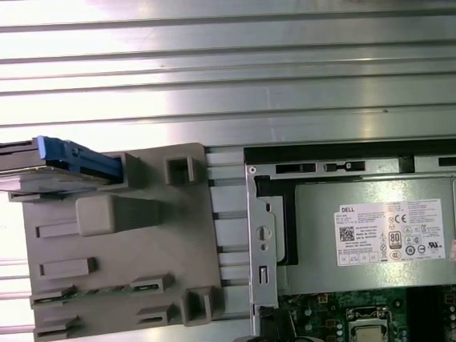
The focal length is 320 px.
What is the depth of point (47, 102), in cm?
37.7
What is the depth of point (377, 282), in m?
0.22
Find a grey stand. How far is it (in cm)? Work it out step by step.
Location: (121, 256)
Edges: (27, 252), (215, 231)
Span in pixels = √((215 − 27)² + (252 − 231)²) = 189 px
Real span ≈ 21.8 cm
Depth = focal length × real span / span in pixels = 320 × 21.8 / 189 = 36.9 cm
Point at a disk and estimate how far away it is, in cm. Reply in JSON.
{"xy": [73, 156], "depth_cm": 24.2}
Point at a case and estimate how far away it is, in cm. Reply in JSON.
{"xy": [264, 232], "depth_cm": 20.6}
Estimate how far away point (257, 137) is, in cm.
38.1
